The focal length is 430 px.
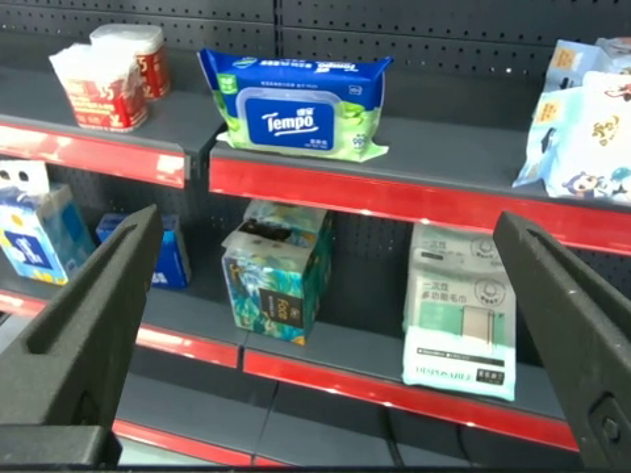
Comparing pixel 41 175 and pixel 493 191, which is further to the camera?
pixel 41 175

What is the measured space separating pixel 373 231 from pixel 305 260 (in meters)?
0.28

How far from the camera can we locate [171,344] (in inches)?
29.46

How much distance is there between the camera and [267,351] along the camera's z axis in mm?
733

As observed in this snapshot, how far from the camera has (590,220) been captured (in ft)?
1.44

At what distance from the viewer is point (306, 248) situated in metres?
0.66

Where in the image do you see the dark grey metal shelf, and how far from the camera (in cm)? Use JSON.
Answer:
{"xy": [458, 149], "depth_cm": 50.9}

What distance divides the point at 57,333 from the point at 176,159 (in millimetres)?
429

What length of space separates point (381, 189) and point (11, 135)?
1.490 ft

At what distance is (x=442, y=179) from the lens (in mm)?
458

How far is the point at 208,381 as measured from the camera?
1.04m

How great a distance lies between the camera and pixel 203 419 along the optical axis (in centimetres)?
97.3

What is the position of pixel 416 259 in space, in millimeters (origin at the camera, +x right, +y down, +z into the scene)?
(180, 42, 784)

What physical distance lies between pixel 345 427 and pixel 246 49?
2.665 feet

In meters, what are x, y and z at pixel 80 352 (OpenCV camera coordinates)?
(-0.043, 0.022, 0.078)

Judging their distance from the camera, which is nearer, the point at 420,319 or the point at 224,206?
the point at 420,319

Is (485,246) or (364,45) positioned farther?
(485,246)

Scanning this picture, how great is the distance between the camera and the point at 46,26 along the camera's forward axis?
72.9cm
